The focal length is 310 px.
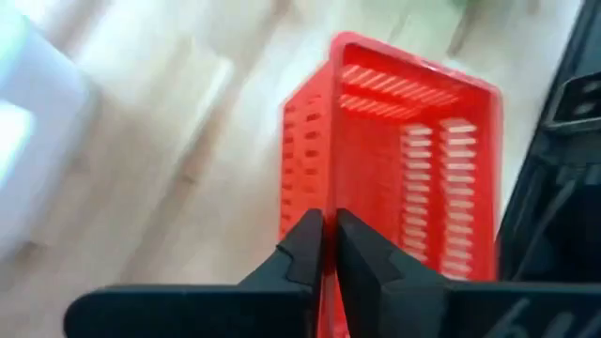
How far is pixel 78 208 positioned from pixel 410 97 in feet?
0.703

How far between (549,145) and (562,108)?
1.18 inches

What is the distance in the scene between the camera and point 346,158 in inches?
7.39

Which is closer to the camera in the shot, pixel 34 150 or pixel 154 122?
pixel 34 150

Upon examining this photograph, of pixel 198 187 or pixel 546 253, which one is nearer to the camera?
pixel 198 187

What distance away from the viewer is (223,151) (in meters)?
0.209

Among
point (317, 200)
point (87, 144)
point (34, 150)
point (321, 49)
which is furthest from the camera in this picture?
point (321, 49)

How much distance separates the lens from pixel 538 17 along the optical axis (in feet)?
0.861

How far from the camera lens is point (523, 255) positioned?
0.241 m

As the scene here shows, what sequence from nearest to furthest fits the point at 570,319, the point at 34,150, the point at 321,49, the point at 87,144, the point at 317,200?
the point at 570,319, the point at 317,200, the point at 34,150, the point at 87,144, the point at 321,49

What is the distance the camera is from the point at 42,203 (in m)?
0.182

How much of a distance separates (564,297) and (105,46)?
248 millimetres

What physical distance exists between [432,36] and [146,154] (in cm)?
23.2

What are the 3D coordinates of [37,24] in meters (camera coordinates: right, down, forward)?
(-0.169, -0.093, 0.191)

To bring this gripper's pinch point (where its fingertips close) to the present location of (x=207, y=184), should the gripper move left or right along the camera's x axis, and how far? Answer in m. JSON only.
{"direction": "left", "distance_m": 0.075}

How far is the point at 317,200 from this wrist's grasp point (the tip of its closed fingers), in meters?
0.012

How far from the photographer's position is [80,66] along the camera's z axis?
0.195 meters

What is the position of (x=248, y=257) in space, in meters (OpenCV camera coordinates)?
(-0.037, 0.059, 0.208)

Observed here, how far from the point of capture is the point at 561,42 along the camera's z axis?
10.45 inches

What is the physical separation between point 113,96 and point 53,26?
0.057m

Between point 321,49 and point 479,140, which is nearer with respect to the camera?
point 479,140

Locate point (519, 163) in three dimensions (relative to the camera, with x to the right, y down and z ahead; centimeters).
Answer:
(18.0, -0.6, 24.9)

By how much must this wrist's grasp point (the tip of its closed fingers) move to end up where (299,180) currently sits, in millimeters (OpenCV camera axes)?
(-12, -15, 32)

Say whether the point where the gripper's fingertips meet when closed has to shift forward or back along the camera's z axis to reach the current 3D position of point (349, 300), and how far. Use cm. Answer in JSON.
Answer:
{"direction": "back", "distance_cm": 2.9}

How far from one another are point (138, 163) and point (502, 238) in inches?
10.88

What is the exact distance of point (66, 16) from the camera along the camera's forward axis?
19.5 centimetres

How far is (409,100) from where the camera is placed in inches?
6.98
